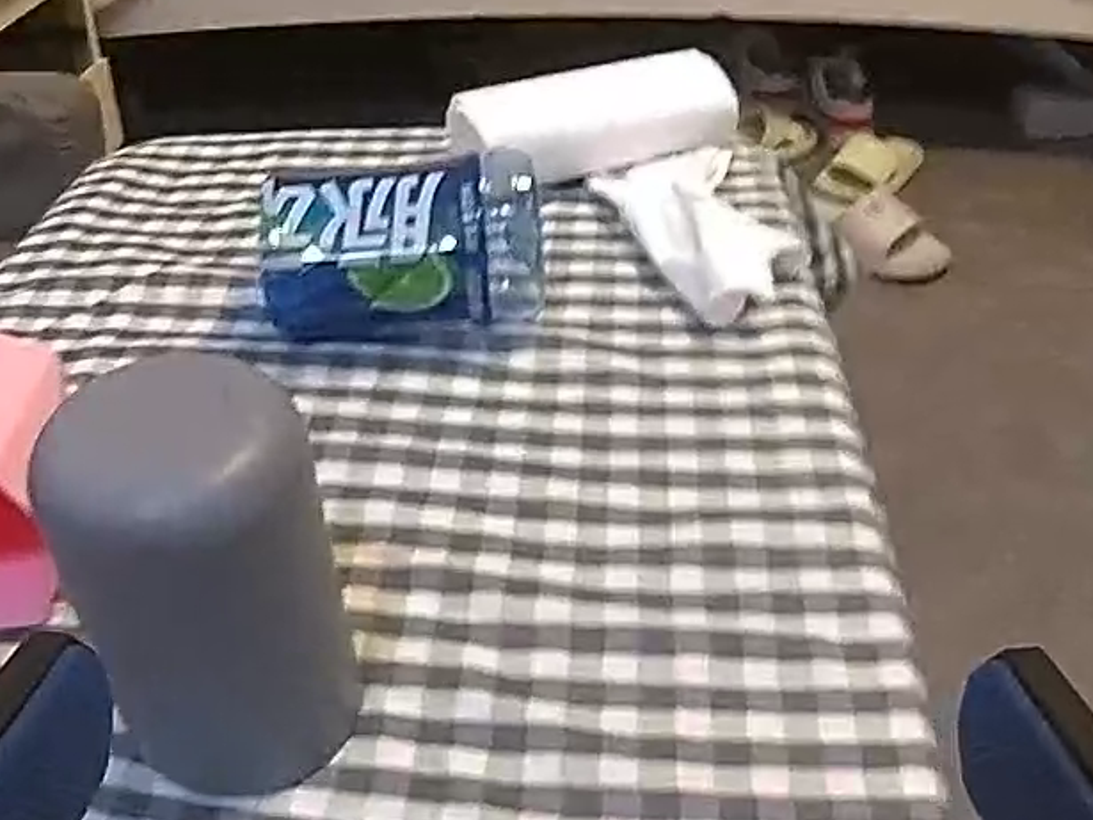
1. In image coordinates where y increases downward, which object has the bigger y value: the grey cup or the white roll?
The grey cup
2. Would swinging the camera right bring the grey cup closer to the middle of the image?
No
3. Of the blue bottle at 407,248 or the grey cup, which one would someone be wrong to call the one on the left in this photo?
The blue bottle
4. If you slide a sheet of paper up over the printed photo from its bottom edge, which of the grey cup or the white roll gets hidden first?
The grey cup
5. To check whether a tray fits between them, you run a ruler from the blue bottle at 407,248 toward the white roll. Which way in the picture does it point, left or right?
Right
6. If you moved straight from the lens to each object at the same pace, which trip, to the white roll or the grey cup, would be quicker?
The grey cup
